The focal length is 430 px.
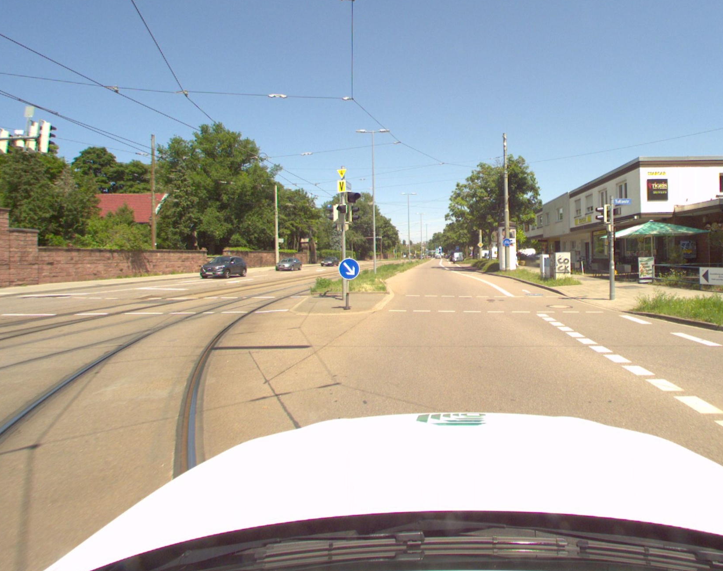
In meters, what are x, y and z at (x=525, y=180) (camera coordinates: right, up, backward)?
(14.57, 9.15, -35.17)

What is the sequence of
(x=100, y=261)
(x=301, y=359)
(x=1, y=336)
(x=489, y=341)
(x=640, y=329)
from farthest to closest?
(x=100, y=261), (x=1, y=336), (x=640, y=329), (x=489, y=341), (x=301, y=359)

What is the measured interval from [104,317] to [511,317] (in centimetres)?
1137

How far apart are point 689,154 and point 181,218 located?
4659cm

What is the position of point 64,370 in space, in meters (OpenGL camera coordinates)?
(-4.11, -1.16, -7.22)

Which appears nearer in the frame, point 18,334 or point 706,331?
point 706,331

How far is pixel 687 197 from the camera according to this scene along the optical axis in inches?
841

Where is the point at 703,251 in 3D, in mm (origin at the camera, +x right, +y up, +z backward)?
(19457, 1763, -20881)

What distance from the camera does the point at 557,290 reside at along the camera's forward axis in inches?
656

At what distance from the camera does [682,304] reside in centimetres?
942

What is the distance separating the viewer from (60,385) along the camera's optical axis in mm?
6374

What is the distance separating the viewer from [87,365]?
7487 millimetres

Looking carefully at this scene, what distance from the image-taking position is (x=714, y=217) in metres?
19.7

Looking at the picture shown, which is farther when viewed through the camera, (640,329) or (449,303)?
(449,303)

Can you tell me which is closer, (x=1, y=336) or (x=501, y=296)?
(x=1, y=336)

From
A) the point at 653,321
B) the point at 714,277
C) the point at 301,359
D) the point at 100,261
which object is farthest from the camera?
the point at 100,261

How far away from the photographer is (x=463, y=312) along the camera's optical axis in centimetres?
1178

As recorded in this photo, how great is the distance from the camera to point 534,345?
23.2 ft

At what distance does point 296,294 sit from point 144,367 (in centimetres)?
1201

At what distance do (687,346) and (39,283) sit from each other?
2999cm

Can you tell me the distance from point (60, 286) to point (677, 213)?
34904 millimetres

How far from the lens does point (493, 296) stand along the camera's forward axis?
51.8ft

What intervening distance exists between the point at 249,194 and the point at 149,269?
33360mm
